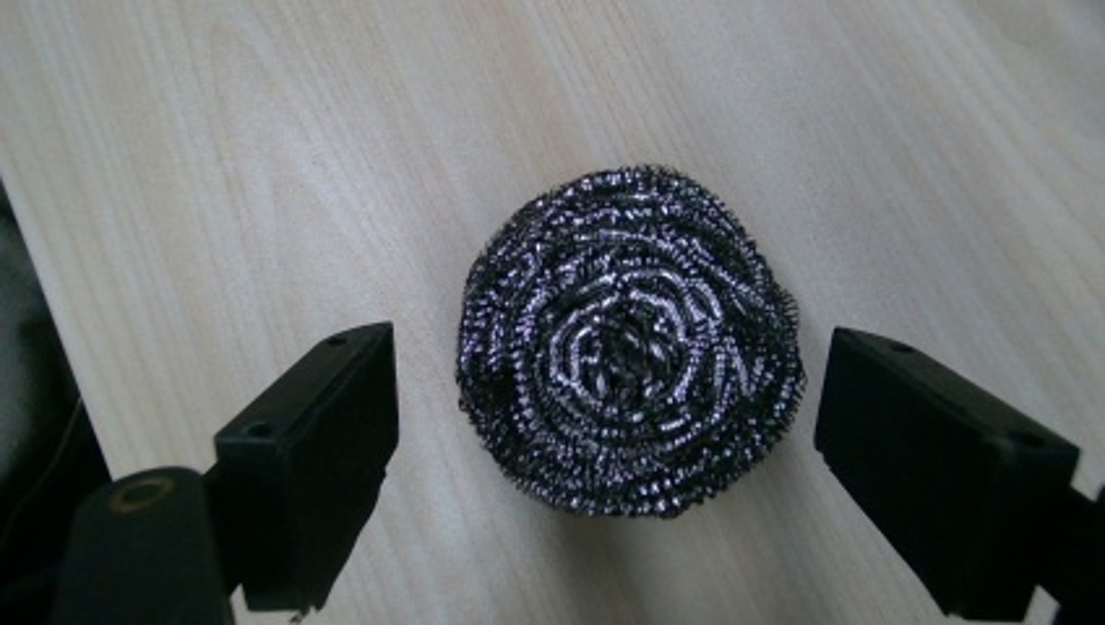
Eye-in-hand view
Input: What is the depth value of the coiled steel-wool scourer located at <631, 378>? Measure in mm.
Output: 86 mm.
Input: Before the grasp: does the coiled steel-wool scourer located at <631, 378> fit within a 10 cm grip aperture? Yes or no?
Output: Yes.
